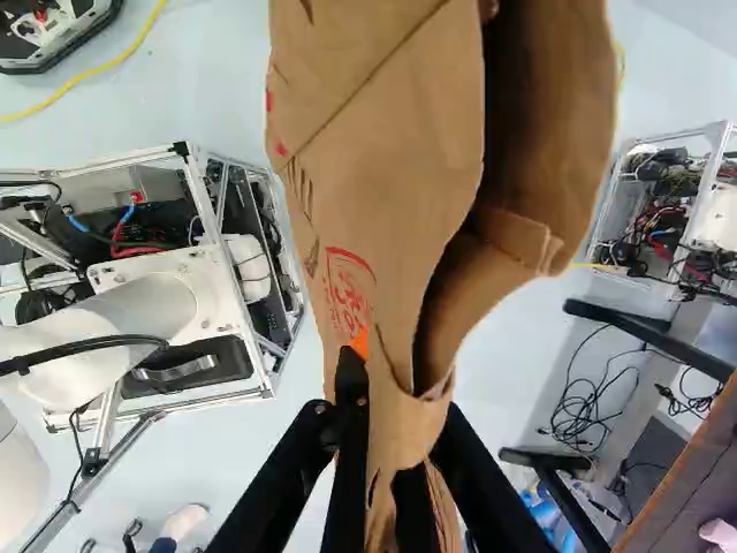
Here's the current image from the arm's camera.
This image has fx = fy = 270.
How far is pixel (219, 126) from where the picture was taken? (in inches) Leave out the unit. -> 36
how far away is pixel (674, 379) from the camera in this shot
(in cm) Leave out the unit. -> 128
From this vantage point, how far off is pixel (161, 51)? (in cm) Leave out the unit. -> 85
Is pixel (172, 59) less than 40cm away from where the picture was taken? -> nope
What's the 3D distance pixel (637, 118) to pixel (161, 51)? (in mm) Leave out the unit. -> 1684
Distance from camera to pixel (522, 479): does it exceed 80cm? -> yep
